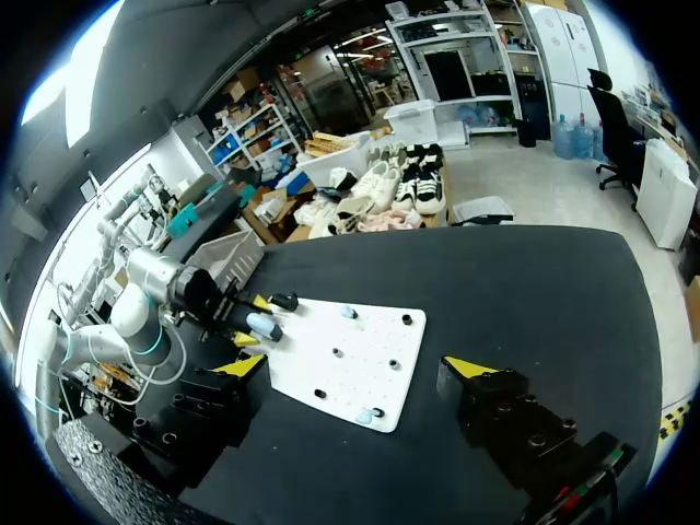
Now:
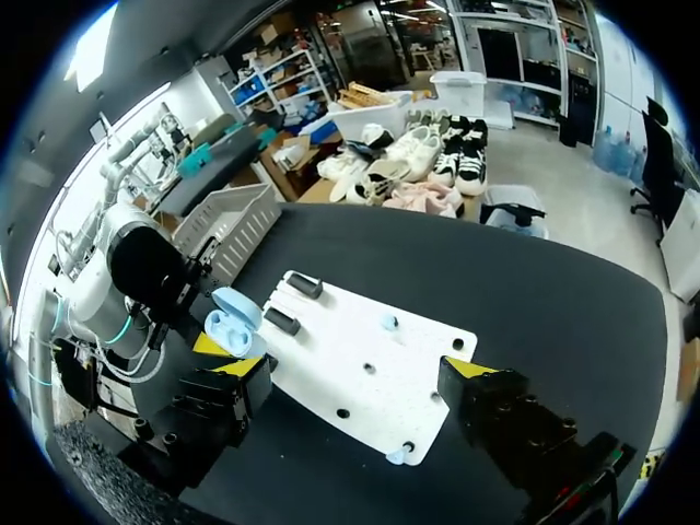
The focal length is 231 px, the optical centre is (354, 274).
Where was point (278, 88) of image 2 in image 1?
[251, 144]
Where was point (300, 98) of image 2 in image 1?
[273, 153]
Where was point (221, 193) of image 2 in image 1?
[210, 244]
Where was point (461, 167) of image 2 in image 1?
[418, 191]
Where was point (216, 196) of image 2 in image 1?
[206, 247]
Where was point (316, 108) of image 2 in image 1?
[289, 161]
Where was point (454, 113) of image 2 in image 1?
[409, 143]
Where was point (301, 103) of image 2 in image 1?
[275, 157]
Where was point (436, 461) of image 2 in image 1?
[410, 425]
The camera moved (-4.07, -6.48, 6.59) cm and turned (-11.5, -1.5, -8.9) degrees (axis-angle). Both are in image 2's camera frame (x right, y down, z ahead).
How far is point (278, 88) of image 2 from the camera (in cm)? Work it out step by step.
Same point in image 1: (251, 144)
Lens distortion: too large to triangulate
Depth ≈ 272.5 cm
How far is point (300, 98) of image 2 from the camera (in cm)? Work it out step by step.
Same point in image 1: (273, 153)
Lens distortion: too large to triangulate
Depth ≈ 272.0 cm
